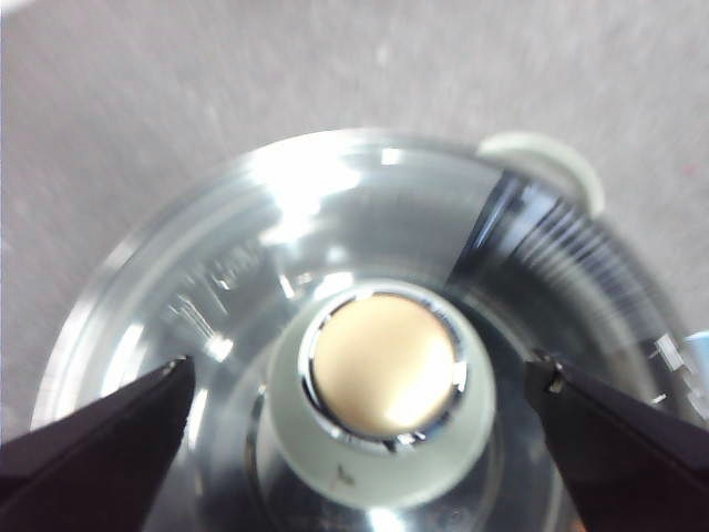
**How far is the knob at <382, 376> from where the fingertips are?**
Estimated at 0.006 m.

